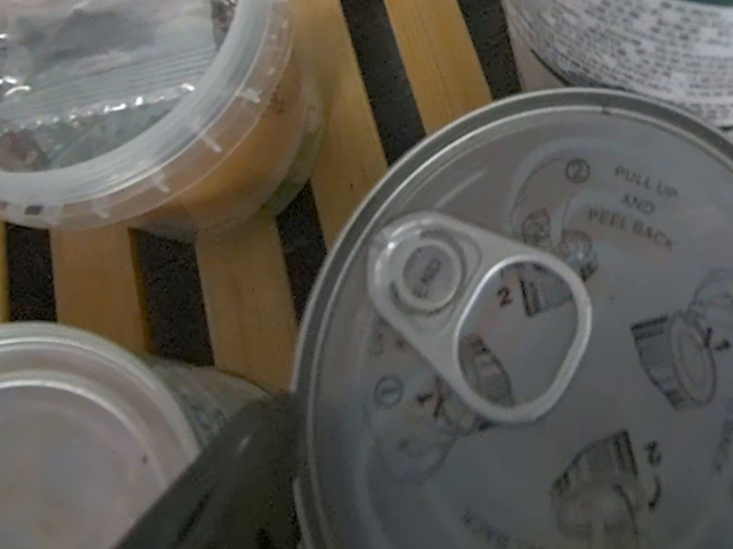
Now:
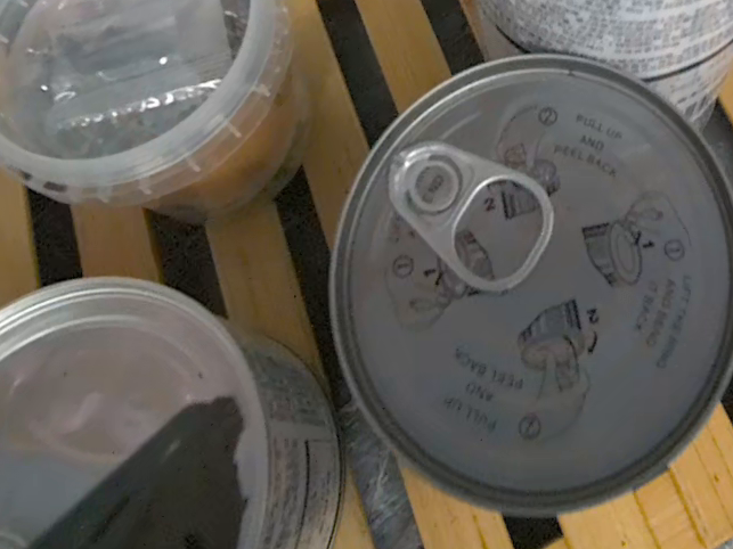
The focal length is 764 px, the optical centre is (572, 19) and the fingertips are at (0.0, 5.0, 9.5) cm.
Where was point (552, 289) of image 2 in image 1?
[595, 416]
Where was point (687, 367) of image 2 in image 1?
out of view
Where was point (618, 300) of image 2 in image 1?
[686, 428]
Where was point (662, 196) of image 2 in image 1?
out of view
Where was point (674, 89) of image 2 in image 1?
out of view
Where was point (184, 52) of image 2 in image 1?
[161, 45]
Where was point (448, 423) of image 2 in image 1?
out of view
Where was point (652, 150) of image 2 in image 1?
[722, 215]
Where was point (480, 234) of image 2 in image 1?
[493, 339]
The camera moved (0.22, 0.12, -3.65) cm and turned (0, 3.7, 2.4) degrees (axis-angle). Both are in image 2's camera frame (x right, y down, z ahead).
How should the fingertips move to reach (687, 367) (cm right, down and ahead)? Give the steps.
Same point in image 1: out of view, so can't triangulate
Depth by eye ≈ 13.3 cm
Right of the camera ≈ 2.0 cm
Down from the camera ≈ 5.7 cm
From the fingertips = (right, down, depth) - fingertips = (2.0, 5.7, 13.3) - (0.0, 5.0, 9.5) = (2.0, 0.7, 3.8) cm
Would closing now pinch that exact spot? no
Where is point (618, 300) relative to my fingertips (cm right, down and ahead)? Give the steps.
Same point in image 1: (686, 428)
Lens distortion: small
With the camera's turn undone = (686, 428) rotated by (0, -3.7, -2.4) degrees = (653, 421)
Parallax in y = 421 - 300 = 121 px
Pixels from centre = 421 - 19 = 402 px
Depth = (focal length * move down - pixels from centre * move ahead) / parallax = (764 * 0.12 - 402 * (-3.65)) / 121 = (91.68 - (-1467.3)) / 121 = 1558.98 / 121 = 12.9 cm
Right of the camera ≈ 0.8 cm
Down from the camera ≈ 4.4 cm
From the fingertips = (right, down, depth) - fingertips = (0.8, 4.4, 12.9) - (0.0, 5.0, 9.5) = (0.8, -0.6, 3.4) cm
Would closing now pinch that exact spot? no
